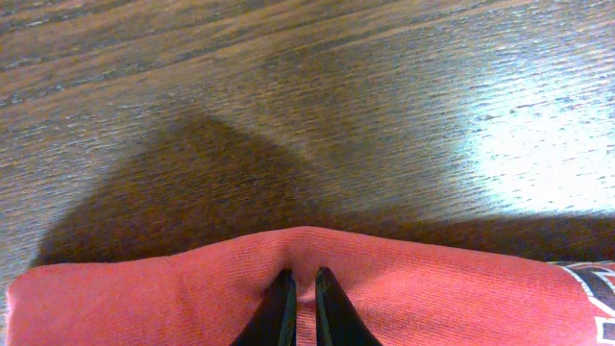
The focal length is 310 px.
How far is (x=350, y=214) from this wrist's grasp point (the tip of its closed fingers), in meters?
0.03

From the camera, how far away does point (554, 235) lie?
0.11 metres

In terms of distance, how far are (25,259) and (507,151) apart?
148mm

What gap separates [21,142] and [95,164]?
0.70 inches

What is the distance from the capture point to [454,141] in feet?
0.29

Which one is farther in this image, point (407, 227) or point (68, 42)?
point (407, 227)

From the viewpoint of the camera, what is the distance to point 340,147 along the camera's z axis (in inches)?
3.43

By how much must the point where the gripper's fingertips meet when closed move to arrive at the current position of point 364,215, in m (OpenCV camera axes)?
(0.019, -0.021, 0.001)

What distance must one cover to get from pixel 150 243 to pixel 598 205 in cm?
14.5

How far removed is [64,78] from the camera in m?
0.07

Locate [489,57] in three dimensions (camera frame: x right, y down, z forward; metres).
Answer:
(0.047, -0.030, 0.081)

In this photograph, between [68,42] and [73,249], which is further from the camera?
[73,249]

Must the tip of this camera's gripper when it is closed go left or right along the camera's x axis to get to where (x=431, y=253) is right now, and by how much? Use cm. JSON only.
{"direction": "right", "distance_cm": 3.6}

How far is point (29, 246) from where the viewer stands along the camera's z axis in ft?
0.30

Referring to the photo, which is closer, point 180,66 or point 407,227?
point 180,66

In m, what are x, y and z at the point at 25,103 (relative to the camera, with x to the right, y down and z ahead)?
(-0.069, -0.017, 0.075)

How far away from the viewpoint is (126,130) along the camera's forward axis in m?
0.08

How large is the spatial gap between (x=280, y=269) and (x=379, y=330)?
0.111 feet

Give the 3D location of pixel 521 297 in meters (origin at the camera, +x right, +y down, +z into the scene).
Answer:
(0.059, 0.034, 0.085)

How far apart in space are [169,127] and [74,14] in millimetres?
31

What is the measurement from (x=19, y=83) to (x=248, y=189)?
6.0 cm

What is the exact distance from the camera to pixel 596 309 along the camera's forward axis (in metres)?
0.09

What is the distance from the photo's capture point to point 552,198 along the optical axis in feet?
0.33

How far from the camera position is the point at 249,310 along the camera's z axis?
0.280 feet
